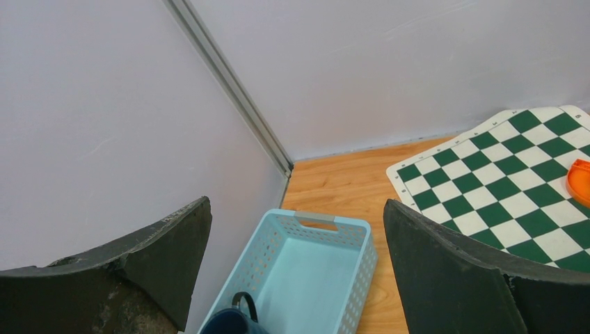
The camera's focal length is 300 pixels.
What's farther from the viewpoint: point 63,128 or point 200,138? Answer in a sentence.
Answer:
Point 200,138 is more distant.
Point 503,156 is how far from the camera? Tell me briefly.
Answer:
Depth: 51.8 cm.
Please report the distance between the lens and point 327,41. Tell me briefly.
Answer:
Close to 54.7 cm.
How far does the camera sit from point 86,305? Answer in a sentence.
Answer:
The depth is 6.0 cm.
